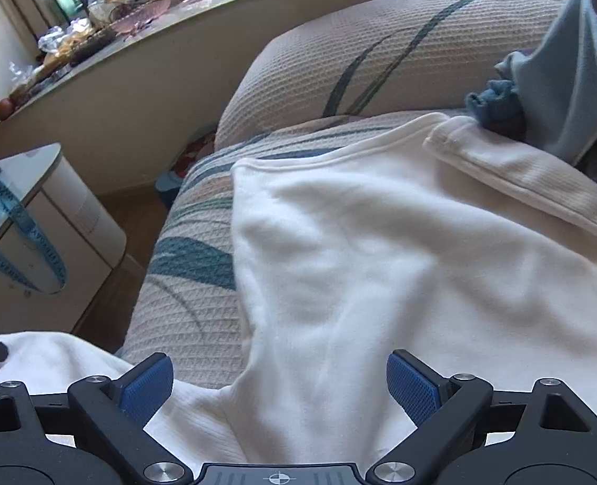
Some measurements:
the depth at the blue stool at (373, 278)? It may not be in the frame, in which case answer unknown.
unknown
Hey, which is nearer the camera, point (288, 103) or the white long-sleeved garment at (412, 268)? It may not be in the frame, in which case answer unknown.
The white long-sleeved garment at (412, 268).
